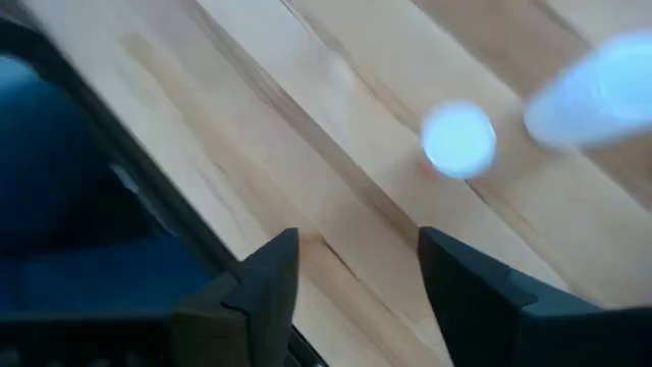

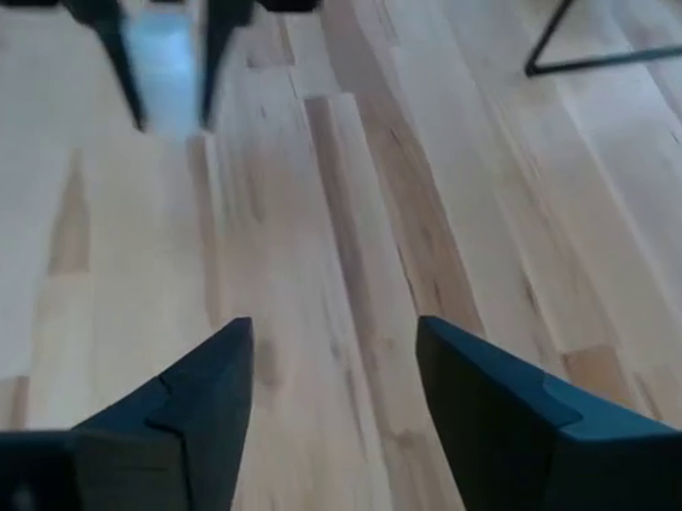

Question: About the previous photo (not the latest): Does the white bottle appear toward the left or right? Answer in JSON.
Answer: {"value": "right"}

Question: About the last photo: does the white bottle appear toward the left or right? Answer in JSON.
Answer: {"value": "left"}

